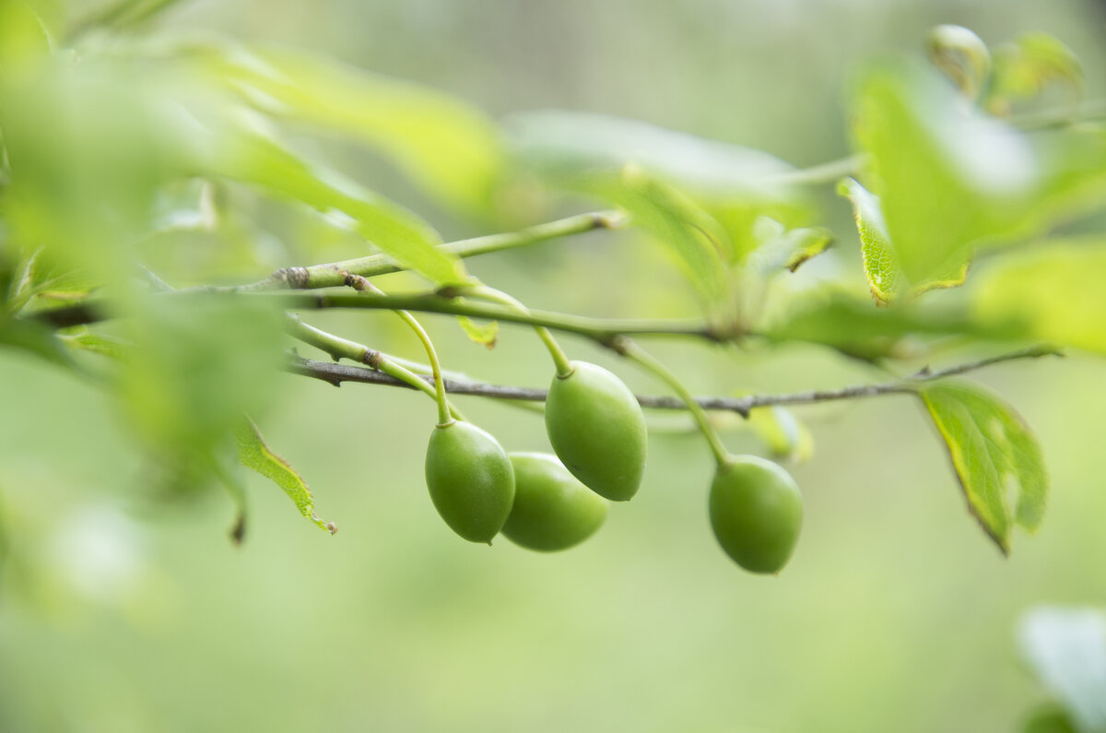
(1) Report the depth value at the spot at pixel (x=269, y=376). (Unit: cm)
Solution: Looks like 12.1 cm.
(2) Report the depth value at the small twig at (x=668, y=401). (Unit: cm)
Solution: Looks like 20.7 cm.
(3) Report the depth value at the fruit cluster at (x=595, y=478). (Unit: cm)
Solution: Looks like 18.6 cm.
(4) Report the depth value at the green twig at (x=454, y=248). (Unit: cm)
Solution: Looks like 18.9 cm.
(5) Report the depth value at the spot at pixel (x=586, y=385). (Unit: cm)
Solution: Looks like 18.5 cm.
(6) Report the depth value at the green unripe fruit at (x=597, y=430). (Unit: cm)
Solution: Looks like 18.3 cm.
